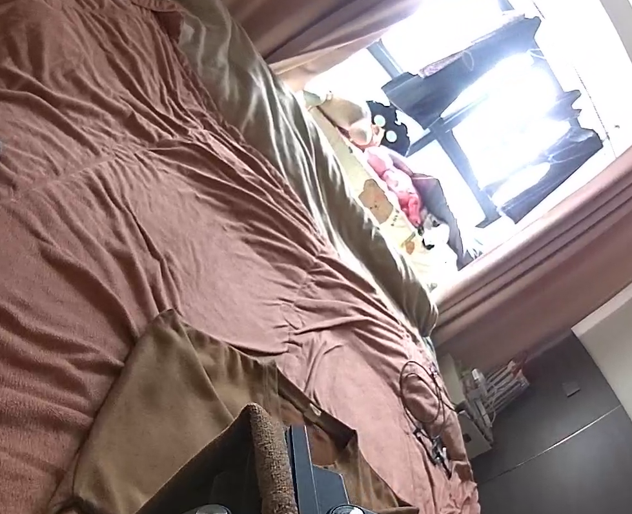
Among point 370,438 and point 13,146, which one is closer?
point 13,146

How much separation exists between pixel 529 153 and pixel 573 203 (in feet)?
2.165

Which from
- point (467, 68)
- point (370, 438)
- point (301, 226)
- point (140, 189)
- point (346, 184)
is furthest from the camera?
point (467, 68)

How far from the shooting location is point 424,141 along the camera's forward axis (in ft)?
7.641

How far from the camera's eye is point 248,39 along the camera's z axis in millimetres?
1179

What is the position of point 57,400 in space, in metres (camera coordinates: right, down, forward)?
(-0.192, 0.099, 0.235)

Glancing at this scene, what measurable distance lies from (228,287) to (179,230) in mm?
112

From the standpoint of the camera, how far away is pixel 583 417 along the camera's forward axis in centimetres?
157.4

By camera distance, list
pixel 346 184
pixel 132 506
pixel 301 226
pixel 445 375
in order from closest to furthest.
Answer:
pixel 132 506, pixel 301 226, pixel 346 184, pixel 445 375

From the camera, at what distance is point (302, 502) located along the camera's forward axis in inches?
3.08

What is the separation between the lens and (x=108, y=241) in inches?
15.86

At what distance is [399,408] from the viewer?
0.860 meters

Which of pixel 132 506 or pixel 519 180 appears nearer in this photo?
pixel 132 506

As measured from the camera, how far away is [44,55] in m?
0.425

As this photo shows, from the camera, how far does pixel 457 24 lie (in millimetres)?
1789

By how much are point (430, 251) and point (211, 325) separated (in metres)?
1.629

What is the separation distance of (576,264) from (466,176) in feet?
3.056

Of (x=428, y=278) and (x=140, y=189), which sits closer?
(x=140, y=189)

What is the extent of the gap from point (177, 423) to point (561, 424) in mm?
2043

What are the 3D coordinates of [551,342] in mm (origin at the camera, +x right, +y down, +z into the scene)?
(1396, 428, 2001)

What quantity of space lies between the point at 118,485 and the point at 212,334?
25.1 centimetres

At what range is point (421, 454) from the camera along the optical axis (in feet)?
2.634

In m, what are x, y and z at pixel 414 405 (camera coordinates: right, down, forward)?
(0.253, 0.362, 0.924)
